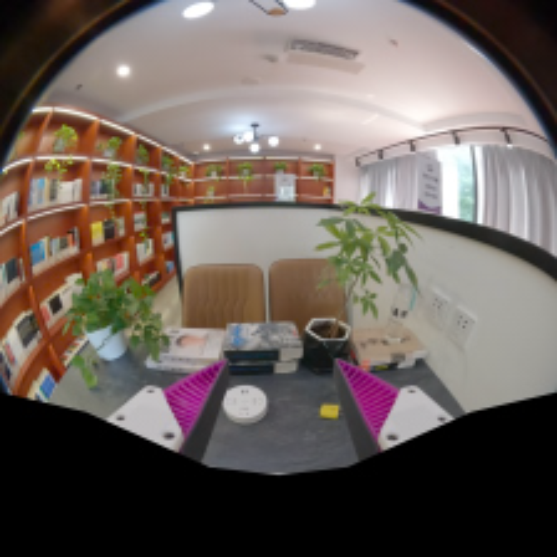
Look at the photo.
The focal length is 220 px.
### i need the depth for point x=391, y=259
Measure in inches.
15.3 in

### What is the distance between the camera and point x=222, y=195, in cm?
448.2 cm

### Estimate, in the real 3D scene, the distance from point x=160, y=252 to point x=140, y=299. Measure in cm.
297.6 cm

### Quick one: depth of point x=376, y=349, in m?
0.565 m

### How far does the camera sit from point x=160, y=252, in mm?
3072 mm

